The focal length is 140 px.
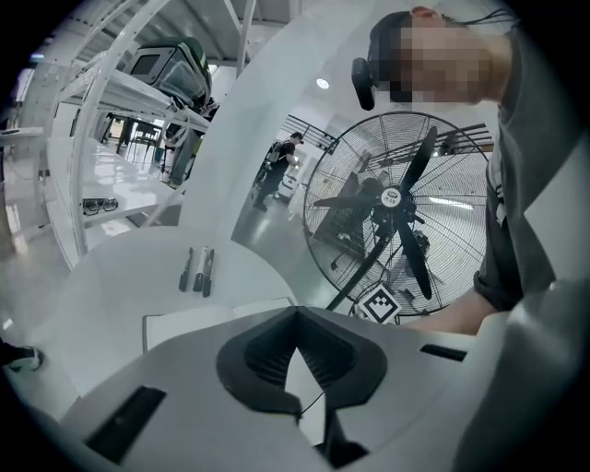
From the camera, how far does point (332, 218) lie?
606 mm

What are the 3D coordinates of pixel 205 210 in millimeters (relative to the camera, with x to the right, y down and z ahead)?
(-405, -115, 555)

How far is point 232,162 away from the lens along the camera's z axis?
498mm

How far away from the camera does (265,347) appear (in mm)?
69

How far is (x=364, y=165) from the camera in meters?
0.506

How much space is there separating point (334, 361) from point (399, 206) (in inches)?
20.69

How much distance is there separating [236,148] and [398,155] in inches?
25.00

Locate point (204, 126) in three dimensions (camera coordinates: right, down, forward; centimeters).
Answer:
(-44.7, -53.6, 50.2)

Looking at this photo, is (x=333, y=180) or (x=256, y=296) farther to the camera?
(x=333, y=180)

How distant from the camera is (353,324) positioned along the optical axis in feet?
0.250

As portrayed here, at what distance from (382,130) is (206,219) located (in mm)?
860

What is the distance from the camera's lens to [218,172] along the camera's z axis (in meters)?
0.506

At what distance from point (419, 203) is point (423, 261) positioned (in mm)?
202

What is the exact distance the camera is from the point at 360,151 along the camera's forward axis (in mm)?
511

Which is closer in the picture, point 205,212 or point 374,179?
point 374,179

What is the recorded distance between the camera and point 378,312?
21.6 cm

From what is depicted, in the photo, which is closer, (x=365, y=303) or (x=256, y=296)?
(x=365, y=303)

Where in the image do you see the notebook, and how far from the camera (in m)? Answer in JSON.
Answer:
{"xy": [185, 322], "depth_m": 0.171}
